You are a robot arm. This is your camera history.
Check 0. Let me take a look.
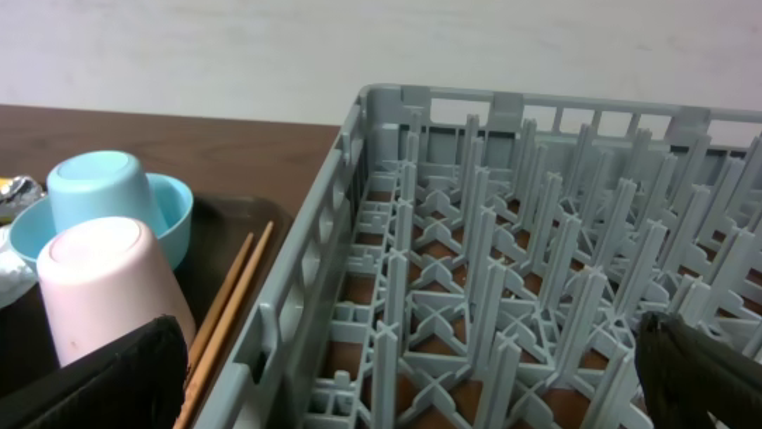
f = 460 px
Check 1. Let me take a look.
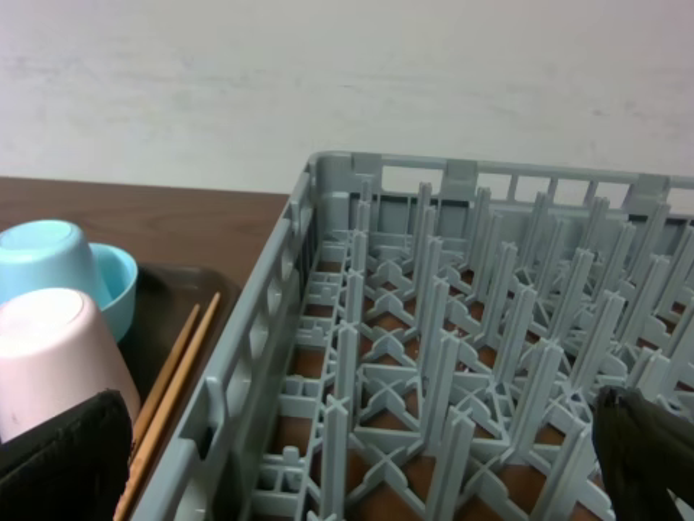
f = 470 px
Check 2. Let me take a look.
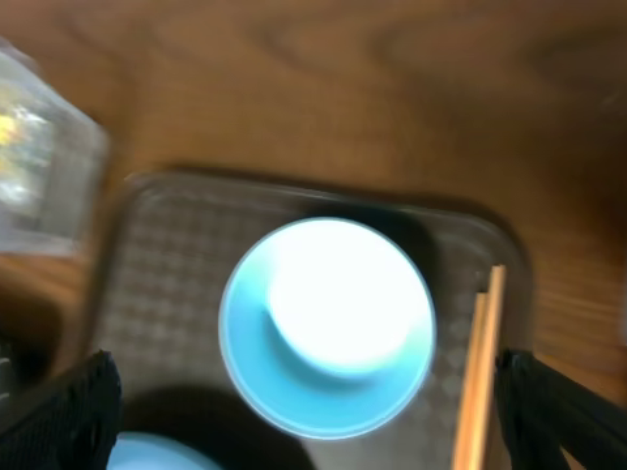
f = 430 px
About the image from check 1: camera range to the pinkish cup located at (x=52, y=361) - 23.5 centimetres
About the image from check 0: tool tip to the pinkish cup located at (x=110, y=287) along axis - 11.9 centimetres
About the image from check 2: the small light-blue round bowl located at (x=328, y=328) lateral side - right
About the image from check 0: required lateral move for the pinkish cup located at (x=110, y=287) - left
